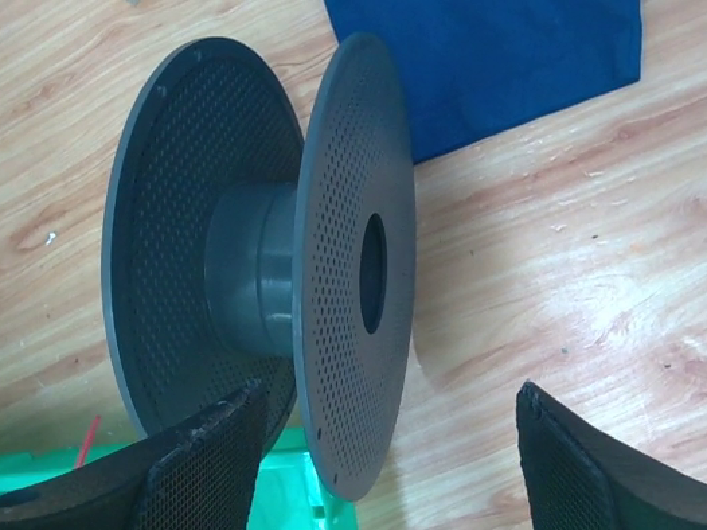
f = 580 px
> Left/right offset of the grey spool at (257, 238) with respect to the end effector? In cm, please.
left by 5.5 cm
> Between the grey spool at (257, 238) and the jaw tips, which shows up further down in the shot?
the jaw tips
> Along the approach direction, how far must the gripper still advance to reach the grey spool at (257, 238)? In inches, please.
3.5 in
